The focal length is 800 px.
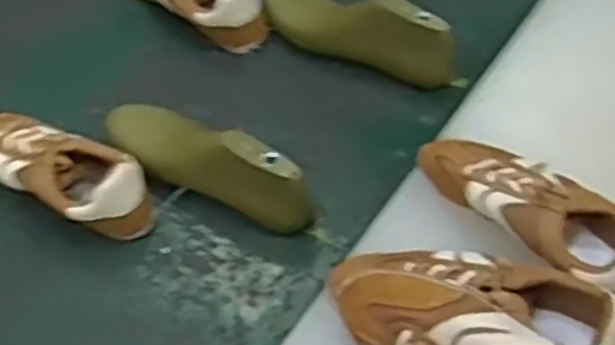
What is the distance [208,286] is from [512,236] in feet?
0.90

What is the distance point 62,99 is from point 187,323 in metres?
0.33

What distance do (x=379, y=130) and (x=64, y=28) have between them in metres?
0.41

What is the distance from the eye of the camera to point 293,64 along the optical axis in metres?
0.91

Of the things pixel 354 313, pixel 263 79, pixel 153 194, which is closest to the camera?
pixel 354 313

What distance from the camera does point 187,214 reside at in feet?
2.57

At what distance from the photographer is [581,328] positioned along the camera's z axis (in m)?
0.64

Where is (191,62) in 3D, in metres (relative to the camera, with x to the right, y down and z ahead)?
(-0.134, -0.127, 0.928)

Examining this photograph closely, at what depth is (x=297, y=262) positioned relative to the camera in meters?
0.75

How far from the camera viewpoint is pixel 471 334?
0.57 metres

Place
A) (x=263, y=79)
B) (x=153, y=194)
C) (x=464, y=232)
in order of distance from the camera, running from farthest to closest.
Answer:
(x=263, y=79) > (x=153, y=194) > (x=464, y=232)

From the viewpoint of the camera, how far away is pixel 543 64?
81.0cm

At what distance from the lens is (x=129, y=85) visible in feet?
2.99

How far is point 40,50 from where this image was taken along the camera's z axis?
0.94m

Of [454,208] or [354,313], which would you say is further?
[454,208]

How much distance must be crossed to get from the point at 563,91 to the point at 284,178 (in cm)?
29.0

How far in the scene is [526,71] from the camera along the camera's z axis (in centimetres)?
82.7

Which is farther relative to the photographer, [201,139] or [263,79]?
[263,79]

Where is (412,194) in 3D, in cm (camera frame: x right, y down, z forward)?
(9.6, 2.0, 74.1)

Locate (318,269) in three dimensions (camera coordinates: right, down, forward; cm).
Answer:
(1.0, 8.9, 74.0)

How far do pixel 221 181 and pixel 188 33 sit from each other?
0.854 ft

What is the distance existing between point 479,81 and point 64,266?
1.566ft

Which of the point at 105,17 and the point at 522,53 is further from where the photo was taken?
the point at 105,17
